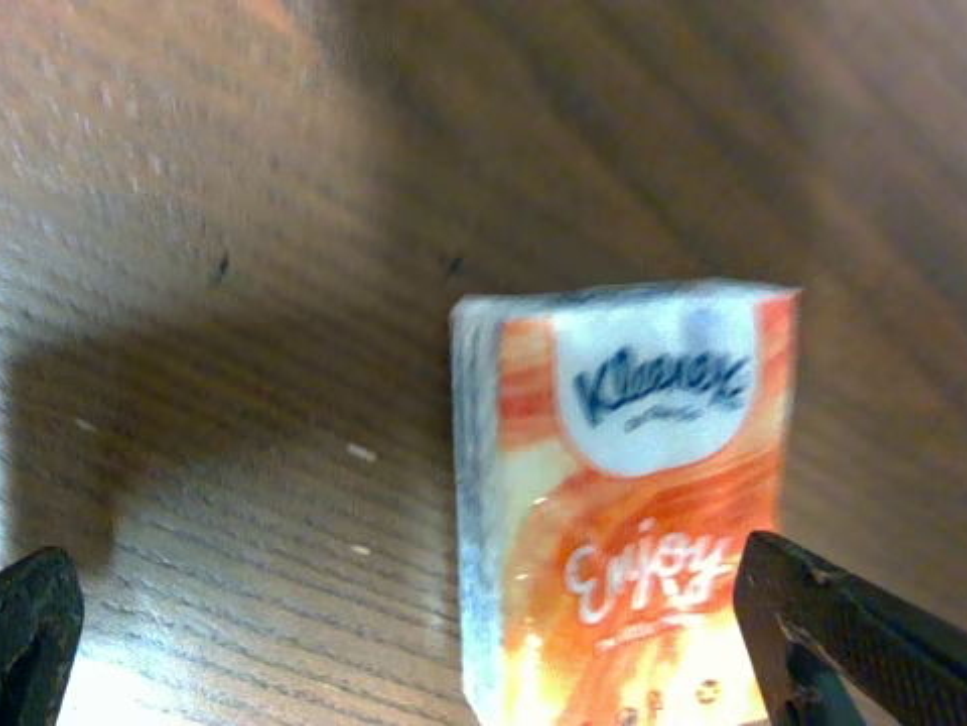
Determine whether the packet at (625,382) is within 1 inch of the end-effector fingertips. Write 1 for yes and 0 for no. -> 0
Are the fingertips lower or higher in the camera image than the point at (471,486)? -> lower
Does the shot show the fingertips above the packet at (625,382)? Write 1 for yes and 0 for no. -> 0
